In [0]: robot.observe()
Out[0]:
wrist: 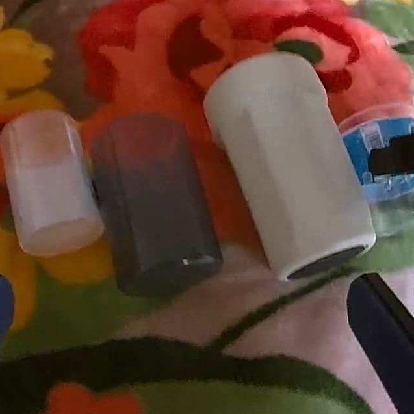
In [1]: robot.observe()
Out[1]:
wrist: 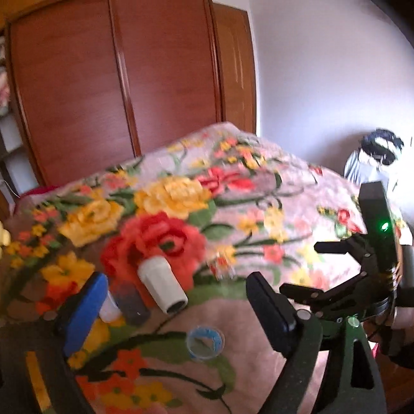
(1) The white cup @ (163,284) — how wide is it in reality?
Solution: 71 millimetres.
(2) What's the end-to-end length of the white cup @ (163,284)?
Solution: 148 millimetres.
